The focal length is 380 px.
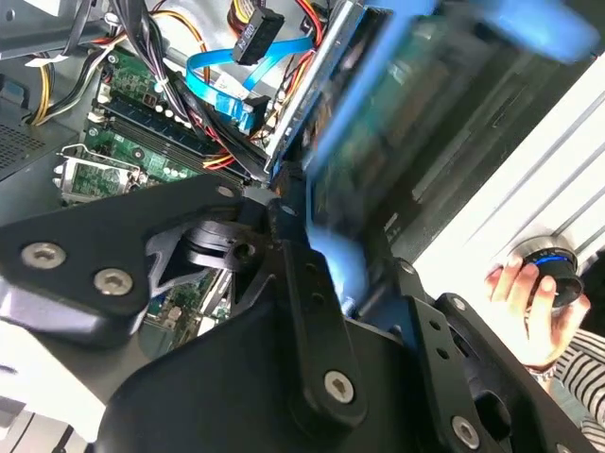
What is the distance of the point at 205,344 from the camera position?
66 mm

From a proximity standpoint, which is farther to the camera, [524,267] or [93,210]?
[524,267]

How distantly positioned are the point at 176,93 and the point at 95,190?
0.558 ft

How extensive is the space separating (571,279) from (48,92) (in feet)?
1.70

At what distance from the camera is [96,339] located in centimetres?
6.3

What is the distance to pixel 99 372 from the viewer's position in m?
0.06

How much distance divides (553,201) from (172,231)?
42.2 cm

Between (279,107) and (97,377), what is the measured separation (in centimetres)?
23.8

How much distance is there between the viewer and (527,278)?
1.290 ft

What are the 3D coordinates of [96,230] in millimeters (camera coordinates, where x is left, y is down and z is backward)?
(41, 1, -75)

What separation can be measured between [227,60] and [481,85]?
0.460ft

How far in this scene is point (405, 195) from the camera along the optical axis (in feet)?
0.66

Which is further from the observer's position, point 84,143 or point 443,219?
point 84,143

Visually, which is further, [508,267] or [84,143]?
[508,267]

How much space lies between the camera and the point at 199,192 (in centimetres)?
10.3

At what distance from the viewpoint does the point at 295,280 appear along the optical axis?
3.28 inches

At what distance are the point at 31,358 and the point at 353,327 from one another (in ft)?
0.20

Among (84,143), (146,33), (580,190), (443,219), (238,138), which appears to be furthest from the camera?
(580,190)

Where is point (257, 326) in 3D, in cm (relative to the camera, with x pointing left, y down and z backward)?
(0.9, 2.0, -7.5)

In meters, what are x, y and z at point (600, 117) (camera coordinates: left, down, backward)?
(-0.277, -0.099, -0.342)

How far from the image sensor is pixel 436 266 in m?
0.43

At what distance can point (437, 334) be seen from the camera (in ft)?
0.29

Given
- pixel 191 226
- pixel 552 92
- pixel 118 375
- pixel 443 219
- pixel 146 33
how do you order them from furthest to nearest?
pixel 146 33 > pixel 443 219 > pixel 552 92 > pixel 191 226 > pixel 118 375
